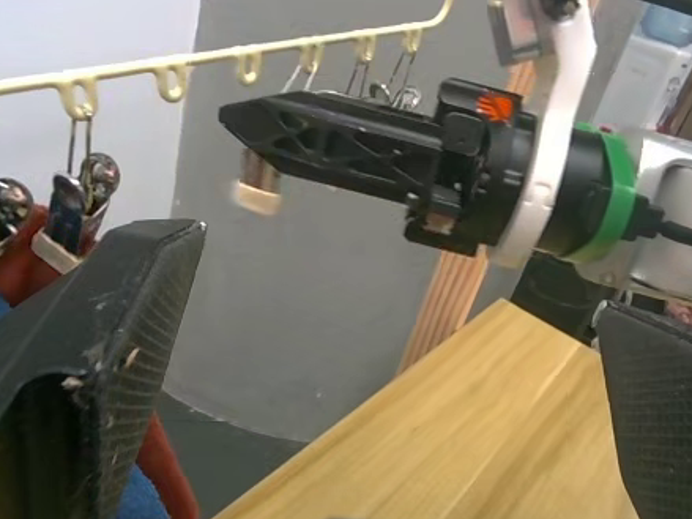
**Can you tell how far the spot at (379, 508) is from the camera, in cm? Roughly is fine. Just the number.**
43

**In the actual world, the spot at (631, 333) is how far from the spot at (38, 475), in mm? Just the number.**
82

